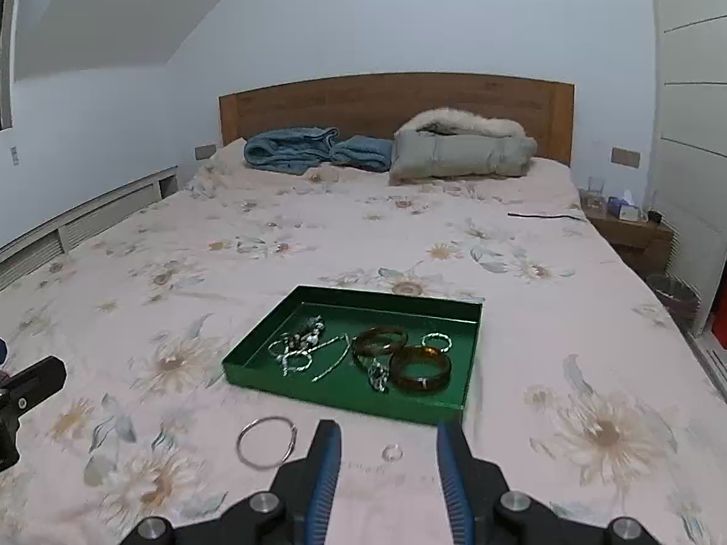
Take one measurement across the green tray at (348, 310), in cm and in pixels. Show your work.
Actual size ≈ 30.3 cm
Edges: (247, 334), (472, 366)
Size in the image = √((472 − 247)² + (366 − 334)²) = 227 px
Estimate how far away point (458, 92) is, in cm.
150.0
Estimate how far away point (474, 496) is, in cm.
8.3
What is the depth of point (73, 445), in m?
0.334
